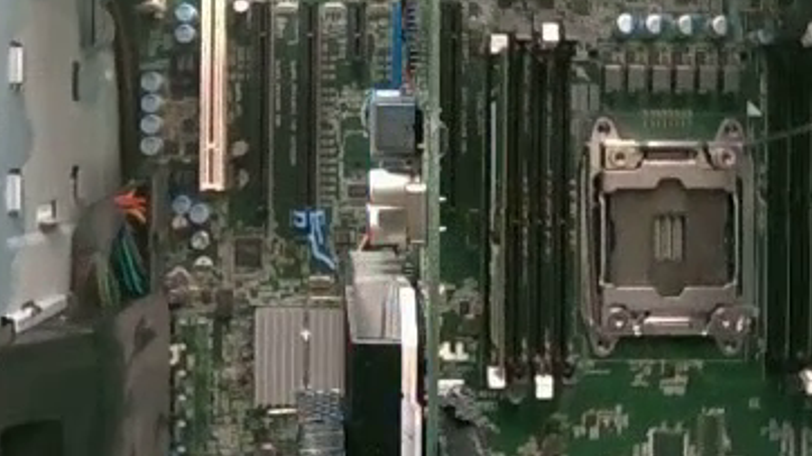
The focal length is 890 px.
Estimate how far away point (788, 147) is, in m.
0.383
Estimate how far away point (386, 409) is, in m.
0.120
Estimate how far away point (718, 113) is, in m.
0.384
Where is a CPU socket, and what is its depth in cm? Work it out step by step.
Location: (669, 205)
Opposite edges: (668, 142), (668, 335)
Size in the image = 335 - 142 = 193 px
True size ≈ 8.3 cm
Distance from the camera = focal length * true size / size in the image = 890 * 8.3 / 193 = 38.3 cm
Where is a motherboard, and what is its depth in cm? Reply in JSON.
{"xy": [649, 64], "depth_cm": 38.5}
